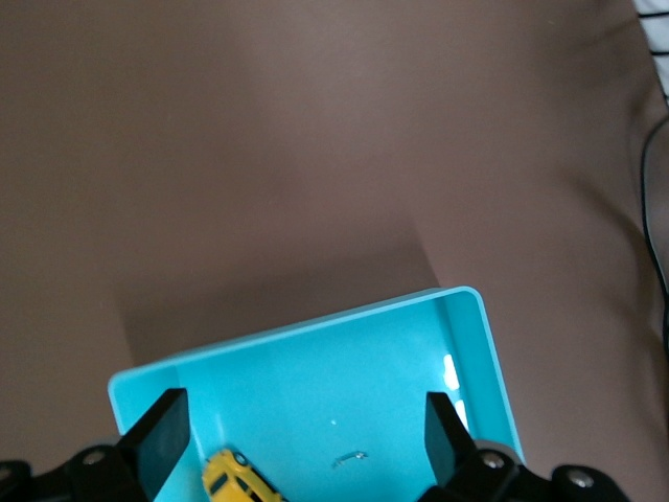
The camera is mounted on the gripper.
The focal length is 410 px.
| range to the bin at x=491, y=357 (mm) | 341 |
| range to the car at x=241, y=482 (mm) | 410 |
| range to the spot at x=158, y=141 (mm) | 436 |
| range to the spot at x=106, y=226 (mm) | 438 |
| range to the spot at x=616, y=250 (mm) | 422 |
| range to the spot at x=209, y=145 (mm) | 434 |
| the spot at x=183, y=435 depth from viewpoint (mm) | 146 |
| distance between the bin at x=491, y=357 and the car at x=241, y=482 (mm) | 279 |
